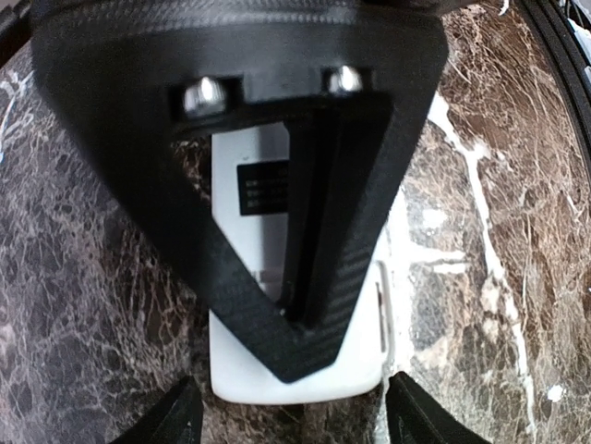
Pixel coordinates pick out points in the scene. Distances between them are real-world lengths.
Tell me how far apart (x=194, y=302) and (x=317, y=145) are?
0.067 m

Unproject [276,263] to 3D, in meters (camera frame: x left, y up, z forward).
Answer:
(0.003, -0.011, 0.090)

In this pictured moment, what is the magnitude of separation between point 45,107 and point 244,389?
0.154 m

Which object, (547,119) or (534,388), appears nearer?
(534,388)

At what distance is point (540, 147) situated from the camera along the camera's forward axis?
0.130 m

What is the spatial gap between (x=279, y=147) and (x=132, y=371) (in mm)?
93

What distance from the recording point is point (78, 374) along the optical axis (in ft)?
0.305

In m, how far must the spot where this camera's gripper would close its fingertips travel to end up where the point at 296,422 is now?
0.015

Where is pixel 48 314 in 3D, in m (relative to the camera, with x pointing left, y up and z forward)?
(0.095, -0.036, 0.097)

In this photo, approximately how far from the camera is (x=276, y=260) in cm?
9.1

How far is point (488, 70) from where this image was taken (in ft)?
0.457

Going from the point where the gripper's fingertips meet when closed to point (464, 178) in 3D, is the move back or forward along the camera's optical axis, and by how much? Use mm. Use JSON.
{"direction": "forward", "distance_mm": 29}

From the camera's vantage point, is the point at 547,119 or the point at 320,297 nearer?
the point at 320,297

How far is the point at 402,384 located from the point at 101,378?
10.4 cm

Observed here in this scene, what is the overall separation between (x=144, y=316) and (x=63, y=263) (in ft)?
0.137

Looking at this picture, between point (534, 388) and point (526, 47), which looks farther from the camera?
point (526, 47)

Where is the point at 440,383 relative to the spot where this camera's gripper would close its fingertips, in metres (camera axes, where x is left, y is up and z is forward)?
(-0.056, -0.007, 0.009)

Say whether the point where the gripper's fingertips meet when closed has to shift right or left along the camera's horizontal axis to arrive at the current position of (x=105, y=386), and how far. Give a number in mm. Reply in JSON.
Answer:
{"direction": "left", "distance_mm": 70}

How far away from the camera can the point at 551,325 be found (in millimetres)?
108

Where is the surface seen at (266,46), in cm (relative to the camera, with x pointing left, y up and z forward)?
(0.3, 2.2, 3.5)

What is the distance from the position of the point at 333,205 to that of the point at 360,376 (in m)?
0.052

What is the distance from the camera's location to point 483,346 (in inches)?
4.13

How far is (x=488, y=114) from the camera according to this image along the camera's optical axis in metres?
0.131

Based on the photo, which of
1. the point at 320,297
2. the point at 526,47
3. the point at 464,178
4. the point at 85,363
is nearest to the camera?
the point at 320,297

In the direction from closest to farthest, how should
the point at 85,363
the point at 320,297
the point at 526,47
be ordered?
1. the point at 320,297
2. the point at 85,363
3. the point at 526,47

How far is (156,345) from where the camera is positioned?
0.099m

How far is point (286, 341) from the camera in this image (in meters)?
0.063
